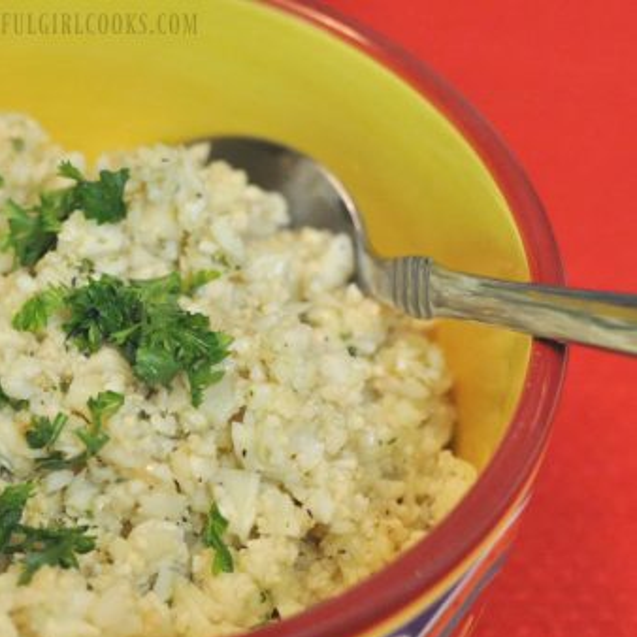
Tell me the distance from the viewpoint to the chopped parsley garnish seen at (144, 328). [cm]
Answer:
31.2 cm.
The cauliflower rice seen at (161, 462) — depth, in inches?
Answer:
About 12.0 in.
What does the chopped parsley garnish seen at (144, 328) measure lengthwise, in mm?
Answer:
That's around 29 mm.
